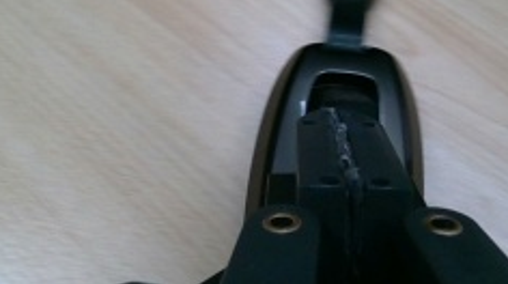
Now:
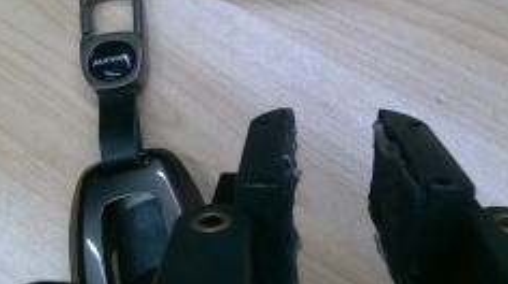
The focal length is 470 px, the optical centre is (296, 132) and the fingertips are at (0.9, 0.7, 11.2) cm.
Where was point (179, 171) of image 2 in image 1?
[399, 71]
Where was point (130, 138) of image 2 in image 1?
[356, 35]
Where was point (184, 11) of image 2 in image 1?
out of view
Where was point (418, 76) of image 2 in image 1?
out of view
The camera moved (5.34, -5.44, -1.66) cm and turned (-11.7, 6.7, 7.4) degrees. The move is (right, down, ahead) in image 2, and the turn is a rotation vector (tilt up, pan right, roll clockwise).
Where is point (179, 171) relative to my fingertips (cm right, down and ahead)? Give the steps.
Match in image 1: (399, 71)
Lens distortion: small
Without the rotation = (399, 71) rotated by (11.7, -6.7, -7.4) degrees = (331, -38)
Shift in y = -38 - 171 = -209 px
Pixels from centre = -38 - 132 = -170 px
Depth = (focal length * move down - pixels from centre * move ahead) / shift = (470 * (-5.44) - (-170) * (-1.66)) / (-209) = (-2556.8 - 282.2) / (-209) = -2839 / (-209) = 13.6 cm
Right of the camera = (x - centre x) * depth / focal length = (179 - 296) * 13.6 / 470 = -3.4 cm
Down from the camera = (y - centre y) * depth / focal length = (171 - 132) * 13.6 / 470 = 1.1 cm
Offset = (right, down, depth) - fingertips = (-3.4, 1.1, 13.6) - (0.9, 0.7, 11.2) = (-4.3, 0.4, 2.4) cm
Between the fingers? no
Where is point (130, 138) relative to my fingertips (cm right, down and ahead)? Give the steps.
Match in image 1: (356, 35)
Lens distortion: small
Without the rotation = (356, 35) rotated by (11.7, -6.7, -7.4) degrees = (283, -74)
Shift in y = -74 - 138 = -212 px
Pixels from centre = -74 - 132 = -206 px
Depth = (focal length * move down - pixels from centre * move ahead) / shift = (470 * (-5.44) - (-206) * (-1.66)) / (-212) = (-2556.8 - 341.96) / (-212) = -2898.76 / (-212) = 13.7 cm
Right of the camera = (x - centre x) * depth / focal length = (130 - 296) * 13.7 / 470 = -4.8 cm
Down from the camera = (y - centre y) * depth / focal length = (138 - 132) * 13.7 / 470 = 0.2 cm
Offset = (right, down, depth) - fingertips = (-4.8, 0.2, 13.7) - (0.9, 0.7, 11.2) = (-5.7, -0.5, 2.5) cm
Between the fingers? no
